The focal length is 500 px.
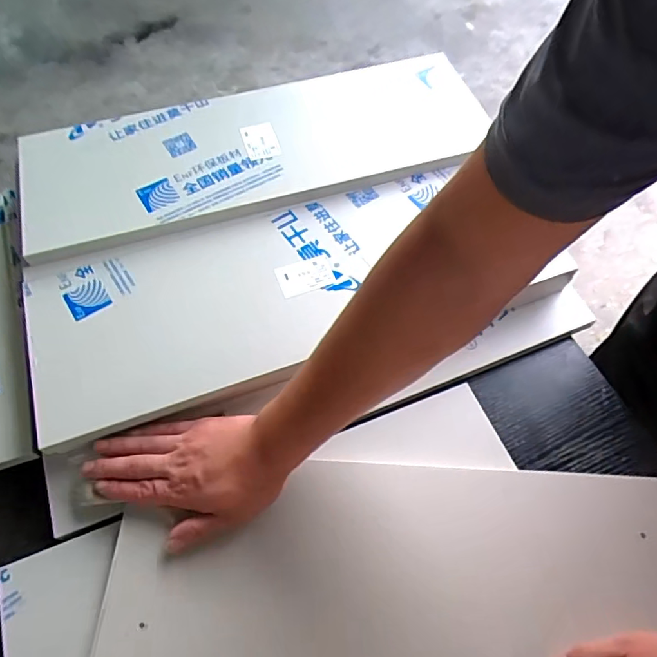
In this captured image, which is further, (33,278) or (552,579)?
(33,278)

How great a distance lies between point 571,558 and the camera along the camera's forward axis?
0.458 m

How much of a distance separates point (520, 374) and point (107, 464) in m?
0.448

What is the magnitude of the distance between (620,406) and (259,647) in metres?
0.444

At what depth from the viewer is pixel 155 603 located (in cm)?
43.5

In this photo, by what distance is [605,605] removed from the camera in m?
0.436

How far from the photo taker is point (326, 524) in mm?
477

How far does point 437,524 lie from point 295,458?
0.508ft

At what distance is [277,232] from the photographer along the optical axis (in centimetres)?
57.7

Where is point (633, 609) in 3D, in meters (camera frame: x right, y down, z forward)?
(0.262, 0.241, 0.432)

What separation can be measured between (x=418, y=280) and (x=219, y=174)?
0.347 m

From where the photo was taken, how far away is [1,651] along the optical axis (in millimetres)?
431

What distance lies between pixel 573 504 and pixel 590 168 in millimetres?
352

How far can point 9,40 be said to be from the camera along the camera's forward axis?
2003 millimetres

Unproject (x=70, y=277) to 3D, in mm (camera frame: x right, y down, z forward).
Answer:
(-281, -56, 547)

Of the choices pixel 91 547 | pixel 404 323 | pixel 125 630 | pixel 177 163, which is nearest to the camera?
pixel 404 323

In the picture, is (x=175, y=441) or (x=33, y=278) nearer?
(x=175, y=441)

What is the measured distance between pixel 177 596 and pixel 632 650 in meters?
0.371

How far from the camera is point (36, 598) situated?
1.477ft

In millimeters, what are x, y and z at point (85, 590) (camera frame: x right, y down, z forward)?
(-220, 238, 456)

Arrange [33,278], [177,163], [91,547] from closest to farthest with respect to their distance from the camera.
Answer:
[91,547]
[33,278]
[177,163]

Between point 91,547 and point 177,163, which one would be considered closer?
point 91,547

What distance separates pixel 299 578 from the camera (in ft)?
1.497
